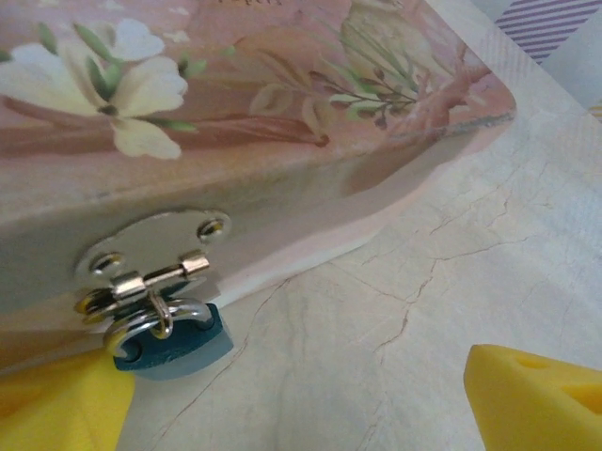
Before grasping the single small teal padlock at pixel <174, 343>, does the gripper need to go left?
Yes.
